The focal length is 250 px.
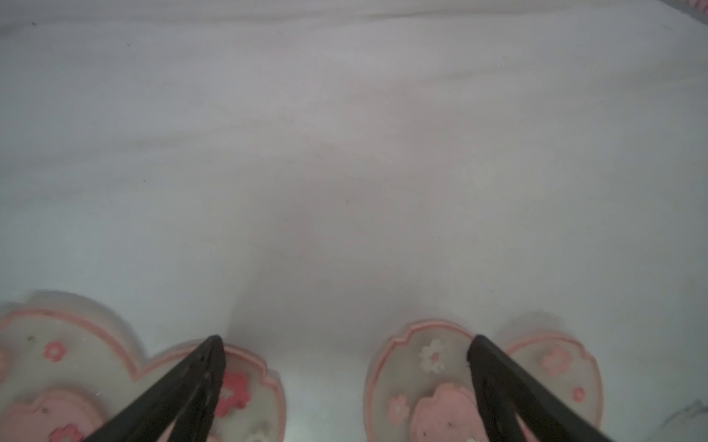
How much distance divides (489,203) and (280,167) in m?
0.103

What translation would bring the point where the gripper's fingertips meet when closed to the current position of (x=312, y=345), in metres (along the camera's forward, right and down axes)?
(0.011, -0.013, 0.004)

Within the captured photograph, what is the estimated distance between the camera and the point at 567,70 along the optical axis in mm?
136

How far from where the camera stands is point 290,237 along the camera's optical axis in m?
0.107

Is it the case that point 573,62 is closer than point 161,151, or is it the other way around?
point 161,151

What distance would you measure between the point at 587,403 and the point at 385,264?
0.126 metres

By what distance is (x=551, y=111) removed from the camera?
0.437 feet

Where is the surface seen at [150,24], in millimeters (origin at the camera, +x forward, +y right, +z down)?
(103, -81, -72)

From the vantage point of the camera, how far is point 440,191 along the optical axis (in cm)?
12.0

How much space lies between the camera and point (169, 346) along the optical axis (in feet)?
0.318

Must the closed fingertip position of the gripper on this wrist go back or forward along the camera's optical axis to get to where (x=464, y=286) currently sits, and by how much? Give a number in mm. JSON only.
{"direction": "forward", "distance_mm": 25}

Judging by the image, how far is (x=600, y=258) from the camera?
13.4 cm

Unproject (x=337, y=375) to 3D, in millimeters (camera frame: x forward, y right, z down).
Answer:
(107, -3, 67)

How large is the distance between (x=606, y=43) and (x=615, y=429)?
197 mm

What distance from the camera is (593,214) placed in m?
0.134

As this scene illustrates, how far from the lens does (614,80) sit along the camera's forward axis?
0.141 metres

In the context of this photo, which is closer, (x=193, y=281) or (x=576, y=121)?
(x=193, y=281)

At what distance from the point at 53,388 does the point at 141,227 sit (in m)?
0.061

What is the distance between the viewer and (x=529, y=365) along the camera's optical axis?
0.121 meters

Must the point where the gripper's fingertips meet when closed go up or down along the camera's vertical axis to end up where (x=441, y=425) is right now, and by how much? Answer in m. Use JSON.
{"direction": "down", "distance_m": 0.042}

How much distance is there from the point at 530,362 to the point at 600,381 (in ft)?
0.145

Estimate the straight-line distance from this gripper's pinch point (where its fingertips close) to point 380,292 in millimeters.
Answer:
29

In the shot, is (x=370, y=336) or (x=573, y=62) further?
(x=573, y=62)

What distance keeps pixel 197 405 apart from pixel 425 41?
0.169m

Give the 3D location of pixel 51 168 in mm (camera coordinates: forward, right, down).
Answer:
(94, -112, -14)
